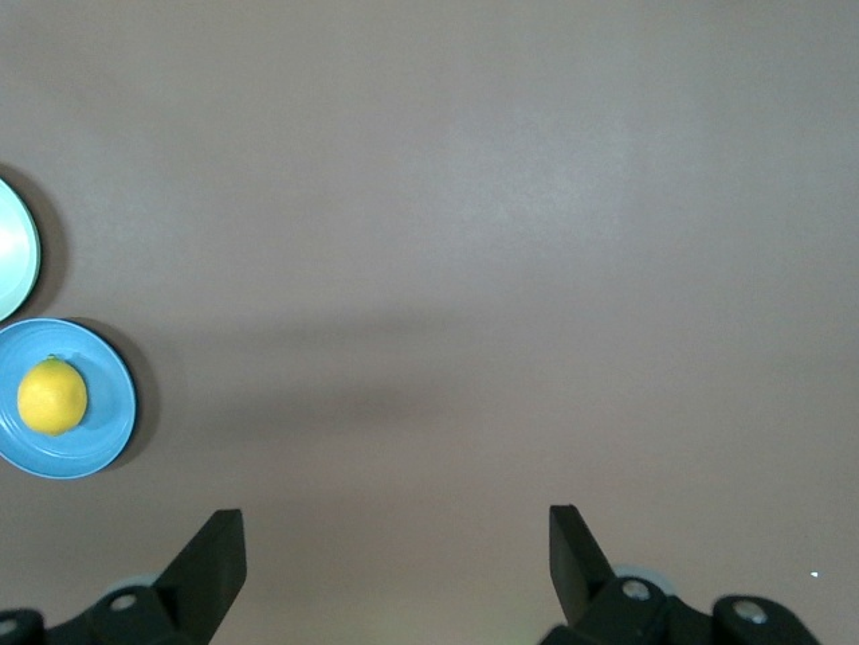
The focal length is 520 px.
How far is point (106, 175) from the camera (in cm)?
59.6
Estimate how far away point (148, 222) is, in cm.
60.2
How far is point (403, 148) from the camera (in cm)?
58.0
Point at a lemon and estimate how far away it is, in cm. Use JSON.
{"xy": [51, 390], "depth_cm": 57.5}
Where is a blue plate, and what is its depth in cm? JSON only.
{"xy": [78, 453], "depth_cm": 63.0}
